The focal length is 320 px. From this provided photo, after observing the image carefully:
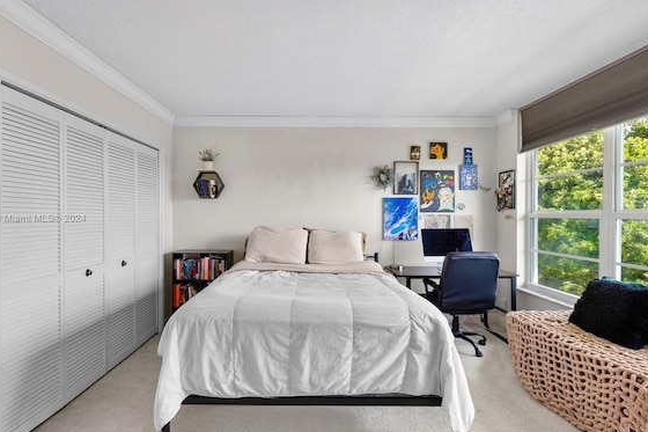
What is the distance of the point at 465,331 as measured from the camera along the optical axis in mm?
3434

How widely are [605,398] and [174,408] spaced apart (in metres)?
2.31

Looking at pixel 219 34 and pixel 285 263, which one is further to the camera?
pixel 285 263

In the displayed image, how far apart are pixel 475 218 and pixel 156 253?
11.9 feet

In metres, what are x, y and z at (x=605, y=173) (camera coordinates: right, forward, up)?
(2.28, 2.73, 0.35)

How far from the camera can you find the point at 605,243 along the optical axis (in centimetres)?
271

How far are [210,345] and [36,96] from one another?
1809mm

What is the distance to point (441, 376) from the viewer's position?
168 centimetres

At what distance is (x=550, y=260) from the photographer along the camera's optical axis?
10.9 feet

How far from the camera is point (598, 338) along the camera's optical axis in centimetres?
212

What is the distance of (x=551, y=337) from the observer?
7.23 feet

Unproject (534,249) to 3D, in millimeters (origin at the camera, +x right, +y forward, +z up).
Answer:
(2213, 3511, -358)

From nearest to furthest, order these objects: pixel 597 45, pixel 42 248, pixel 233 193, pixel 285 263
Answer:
pixel 42 248
pixel 597 45
pixel 285 263
pixel 233 193

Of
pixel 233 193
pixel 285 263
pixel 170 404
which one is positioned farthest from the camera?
pixel 233 193

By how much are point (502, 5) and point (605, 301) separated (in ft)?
6.38

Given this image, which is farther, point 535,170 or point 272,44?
point 535,170

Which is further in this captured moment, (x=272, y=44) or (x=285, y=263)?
(x=285, y=263)

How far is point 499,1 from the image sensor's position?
1.77 metres

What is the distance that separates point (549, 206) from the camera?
3.36 meters

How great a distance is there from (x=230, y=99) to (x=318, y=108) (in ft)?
3.00

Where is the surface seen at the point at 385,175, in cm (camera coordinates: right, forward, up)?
(71, 378, 47)

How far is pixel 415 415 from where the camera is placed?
207 centimetres

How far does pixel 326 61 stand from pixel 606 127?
2208 millimetres
